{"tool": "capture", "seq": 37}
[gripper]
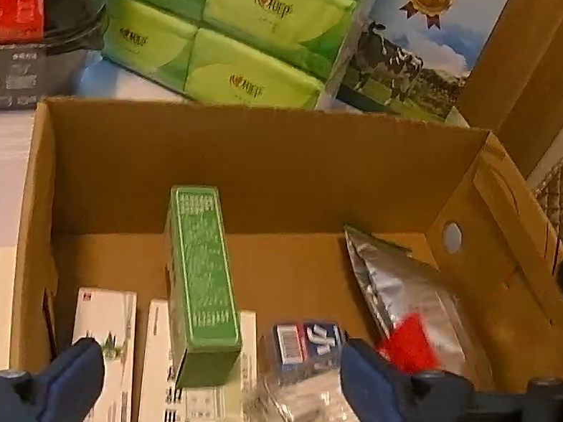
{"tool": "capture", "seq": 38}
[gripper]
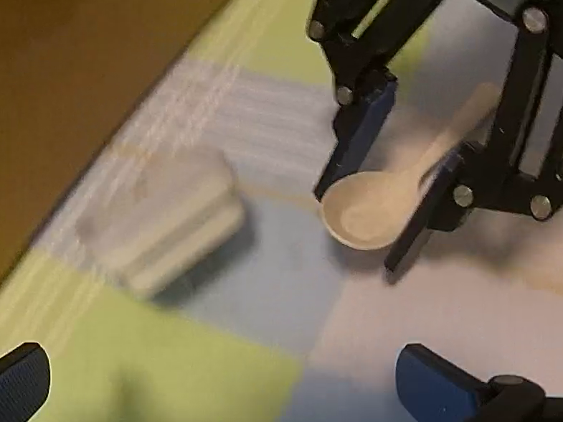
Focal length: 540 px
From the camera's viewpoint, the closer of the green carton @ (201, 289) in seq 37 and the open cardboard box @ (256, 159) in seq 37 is the green carton.
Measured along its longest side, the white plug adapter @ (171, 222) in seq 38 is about 63mm.
